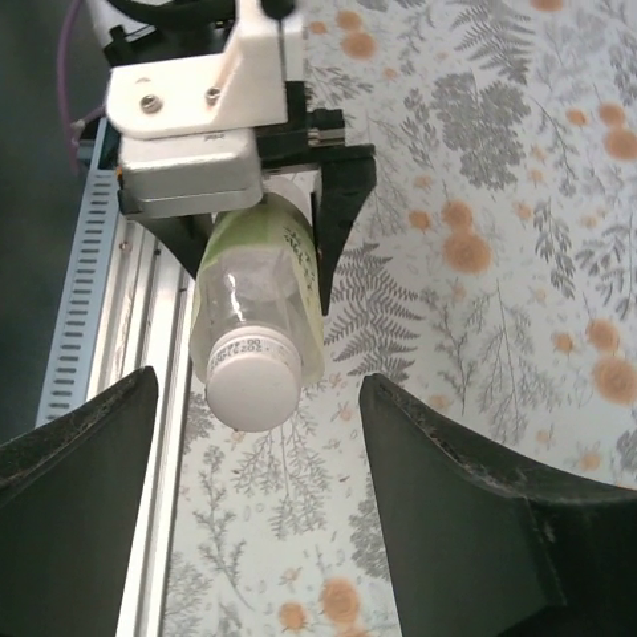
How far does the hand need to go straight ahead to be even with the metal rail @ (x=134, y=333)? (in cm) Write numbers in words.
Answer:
twenty-two centimetres
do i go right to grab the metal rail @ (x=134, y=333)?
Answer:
no
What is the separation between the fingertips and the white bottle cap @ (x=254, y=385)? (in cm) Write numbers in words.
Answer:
one centimetre
